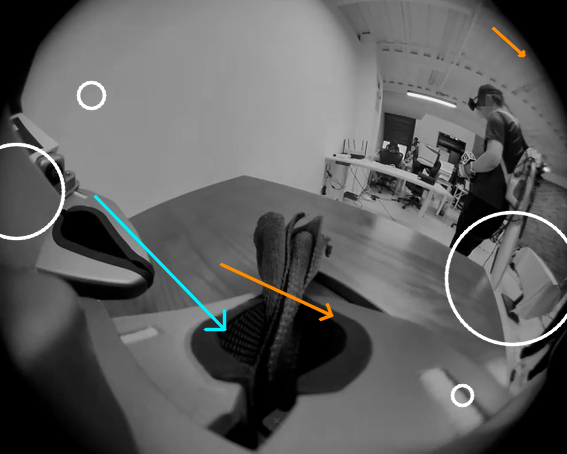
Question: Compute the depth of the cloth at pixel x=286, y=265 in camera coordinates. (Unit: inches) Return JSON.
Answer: {"result_in": 4.0}

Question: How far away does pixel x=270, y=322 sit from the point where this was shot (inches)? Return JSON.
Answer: {"result_in": 3.1}

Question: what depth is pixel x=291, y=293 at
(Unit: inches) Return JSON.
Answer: {"result_in": 3.6}

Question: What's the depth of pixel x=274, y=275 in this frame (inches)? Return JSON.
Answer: {"result_in": 3.8}

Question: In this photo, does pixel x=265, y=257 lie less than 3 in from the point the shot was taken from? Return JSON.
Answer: {"result": false}

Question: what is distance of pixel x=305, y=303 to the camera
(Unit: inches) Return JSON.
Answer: {"result_in": 3.3}

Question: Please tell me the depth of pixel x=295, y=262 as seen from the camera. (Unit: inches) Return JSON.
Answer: {"result_in": 4.1}

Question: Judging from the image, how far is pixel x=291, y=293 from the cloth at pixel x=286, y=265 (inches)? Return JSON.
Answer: {"result_in": 0.8}

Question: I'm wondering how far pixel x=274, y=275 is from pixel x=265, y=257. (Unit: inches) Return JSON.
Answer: {"result_in": 0.6}

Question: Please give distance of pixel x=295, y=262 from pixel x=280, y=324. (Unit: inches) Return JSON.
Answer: {"result_in": 1.8}

